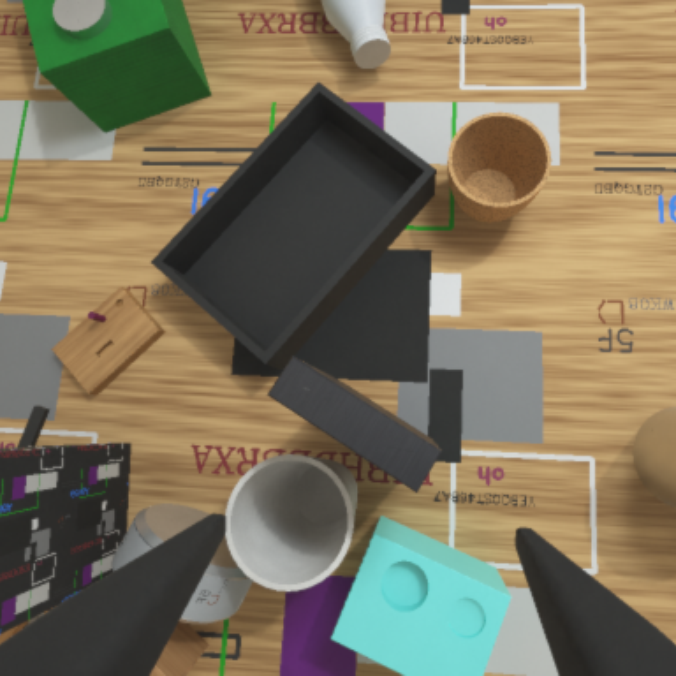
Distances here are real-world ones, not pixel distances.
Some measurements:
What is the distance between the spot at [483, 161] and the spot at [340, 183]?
4 inches
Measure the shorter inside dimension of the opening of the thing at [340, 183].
4 inches
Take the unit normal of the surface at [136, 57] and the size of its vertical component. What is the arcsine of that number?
0°
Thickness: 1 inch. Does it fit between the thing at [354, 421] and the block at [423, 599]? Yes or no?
yes
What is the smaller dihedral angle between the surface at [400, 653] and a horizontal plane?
0°
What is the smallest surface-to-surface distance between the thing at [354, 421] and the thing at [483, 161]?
6 inches
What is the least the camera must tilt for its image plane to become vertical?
77°
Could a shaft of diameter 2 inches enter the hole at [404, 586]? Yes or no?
no
